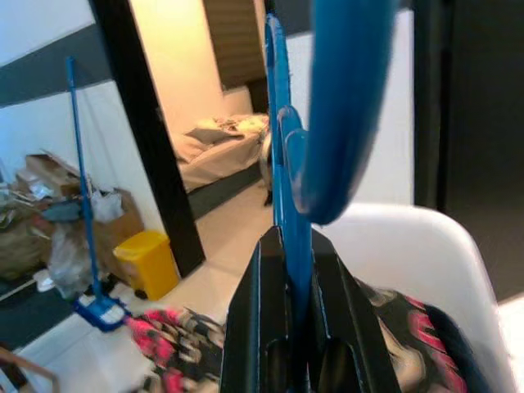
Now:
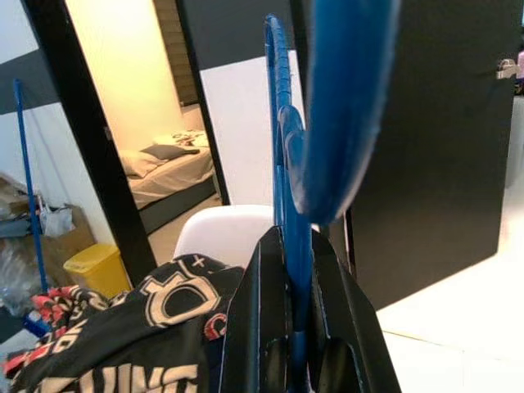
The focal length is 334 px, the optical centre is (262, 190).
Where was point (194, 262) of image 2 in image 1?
hidden
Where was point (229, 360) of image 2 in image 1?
on the gripper
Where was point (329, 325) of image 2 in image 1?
on the gripper
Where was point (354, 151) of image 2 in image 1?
on the gripper
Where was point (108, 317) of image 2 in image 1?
hidden
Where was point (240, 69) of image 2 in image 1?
hidden
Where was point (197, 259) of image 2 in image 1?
hidden
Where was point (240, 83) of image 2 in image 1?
hidden
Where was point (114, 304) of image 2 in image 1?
hidden
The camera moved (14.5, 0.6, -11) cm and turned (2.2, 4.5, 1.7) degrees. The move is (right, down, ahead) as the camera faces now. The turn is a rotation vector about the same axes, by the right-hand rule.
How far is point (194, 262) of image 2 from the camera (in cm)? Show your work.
Match in image 1: hidden, so can't triangulate
Depth by eye ≈ 47.8 cm
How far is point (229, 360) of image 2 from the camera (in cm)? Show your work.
Match in image 1: it moves with the camera, so can't triangulate
Depth by eye ≈ 6.2 cm
